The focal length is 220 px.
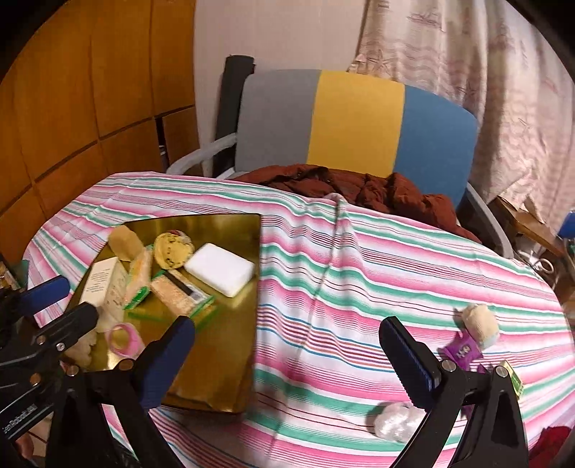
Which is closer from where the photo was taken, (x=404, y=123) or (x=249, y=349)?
(x=249, y=349)

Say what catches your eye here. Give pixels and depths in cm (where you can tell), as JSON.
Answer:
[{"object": "chair", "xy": [356, 122], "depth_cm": 77.1}, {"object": "cream roll", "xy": [480, 322]}, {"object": "clear crinkled wrapper", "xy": [394, 421]}, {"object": "rust-brown garment", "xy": [359, 187], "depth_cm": 79.6}, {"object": "striped tablecloth", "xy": [323, 288], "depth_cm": 29.5}, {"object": "small yellow-green box", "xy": [512, 376]}]

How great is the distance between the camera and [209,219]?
337 millimetres

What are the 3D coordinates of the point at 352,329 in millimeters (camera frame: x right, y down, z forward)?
(80, 94, 249)

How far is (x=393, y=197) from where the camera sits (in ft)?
2.076

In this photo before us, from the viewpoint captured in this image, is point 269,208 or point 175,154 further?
point 175,154

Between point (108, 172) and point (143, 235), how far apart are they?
80.3cm

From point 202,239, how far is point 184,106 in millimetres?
1275

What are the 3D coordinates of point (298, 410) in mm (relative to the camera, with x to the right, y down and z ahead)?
(12, 154, 177)

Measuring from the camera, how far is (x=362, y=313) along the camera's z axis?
268 mm

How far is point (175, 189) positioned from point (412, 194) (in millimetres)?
718

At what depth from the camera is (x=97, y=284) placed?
216 mm

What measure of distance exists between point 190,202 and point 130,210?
0.173m

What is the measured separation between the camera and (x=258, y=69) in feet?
2.978

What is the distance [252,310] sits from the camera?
0.884 feet

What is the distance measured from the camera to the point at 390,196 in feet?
2.163

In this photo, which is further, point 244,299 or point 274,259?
point 274,259

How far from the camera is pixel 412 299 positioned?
0.947ft
